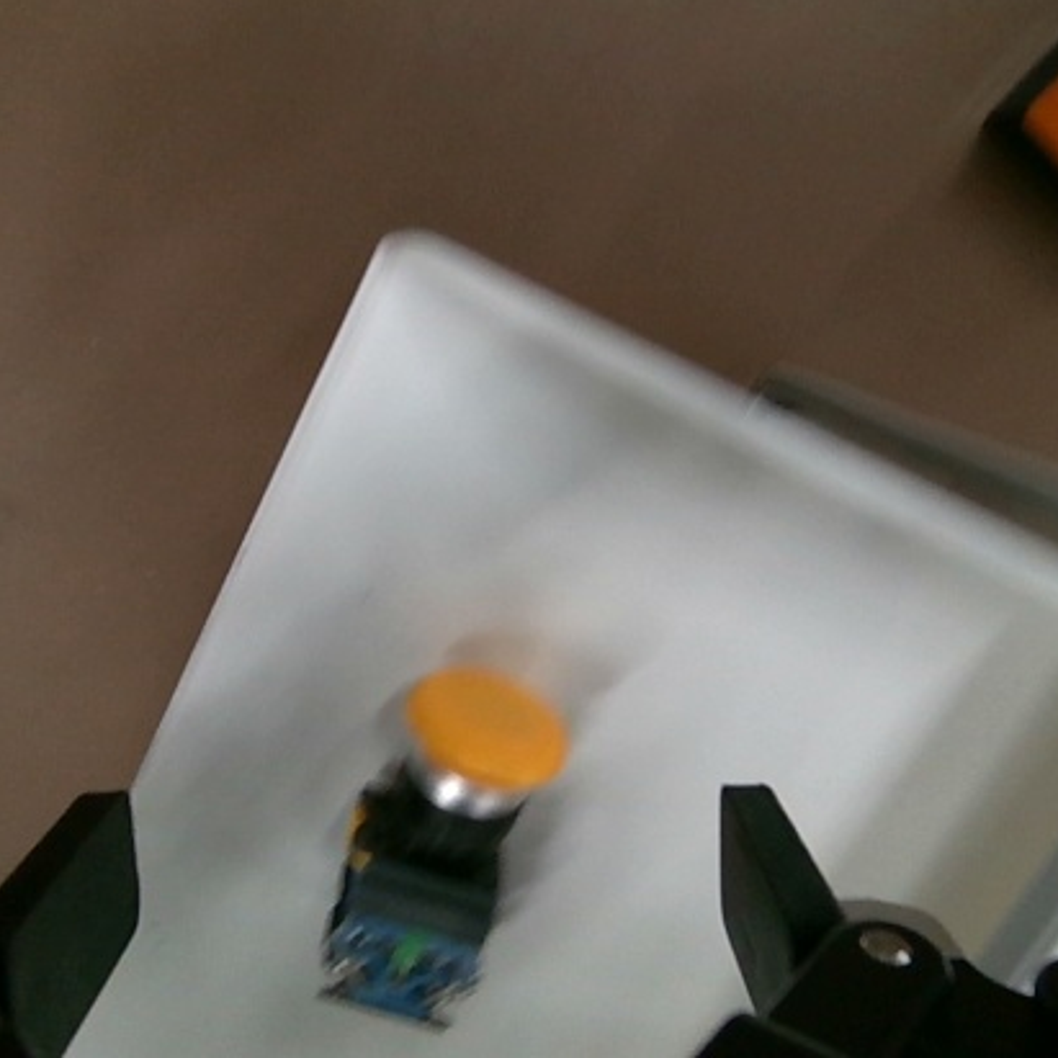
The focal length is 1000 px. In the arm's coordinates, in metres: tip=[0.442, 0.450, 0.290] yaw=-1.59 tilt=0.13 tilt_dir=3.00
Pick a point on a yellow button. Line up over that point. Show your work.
Yellow button: at (451, 848)
Spot straight below the gripper: (451, 614)
Error right in the picture ~ 0.000 m
Error up in the picture ~ -0.051 m
Picture right, in the arm's axes = (cos(yaw), sin(yaw)) = (cos(-1.59), sin(-1.59)) = (-0.019, -1.000)
Picture up, in the arm's axes = (-sin(yaw), cos(yaw)) = (1.000, -0.019)
Move = error right * picture right + error up * picture up = 0.000 * (-0.019, -1.000) + (-0.051) * (1.000, -0.019) = (-0.051, 0.001) m
New position = tip + move = (0.442, 0.450) + (-0.051, 0.001) = (0.391, 0.451) m
Length of the move = sqrt((-0.051)**2 + 0.001**2) = 0.051 m
Lined up to begin with (within 0.02 m)? 0.051 >= 0.02, so no
